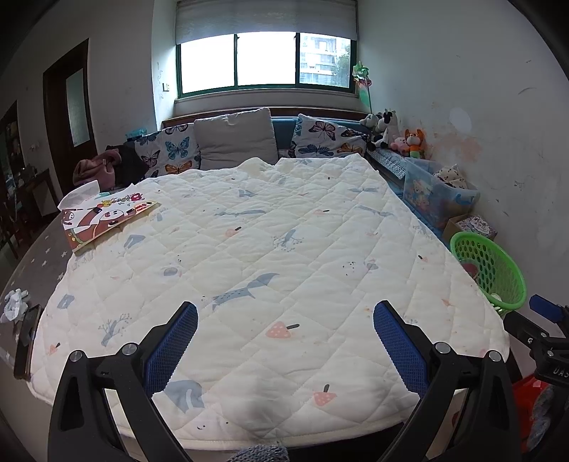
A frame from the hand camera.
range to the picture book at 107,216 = 41 cm.
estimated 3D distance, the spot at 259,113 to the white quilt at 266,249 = 147 cm.
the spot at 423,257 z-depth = 33 cm.
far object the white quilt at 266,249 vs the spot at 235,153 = The spot at 235,153.
